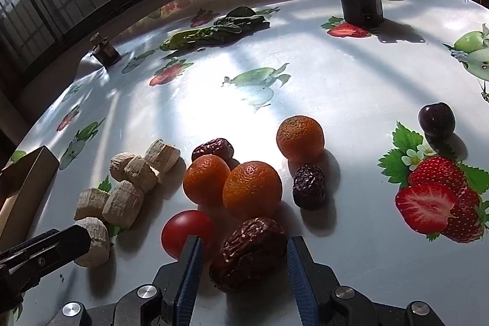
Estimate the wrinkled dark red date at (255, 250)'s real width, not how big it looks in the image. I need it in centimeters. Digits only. 2.9
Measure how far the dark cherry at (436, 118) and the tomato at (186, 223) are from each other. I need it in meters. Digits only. 0.169
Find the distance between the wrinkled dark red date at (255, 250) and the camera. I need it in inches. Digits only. 4.7
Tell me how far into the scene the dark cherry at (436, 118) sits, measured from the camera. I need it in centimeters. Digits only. 13.1
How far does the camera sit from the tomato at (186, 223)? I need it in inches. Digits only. 5.6
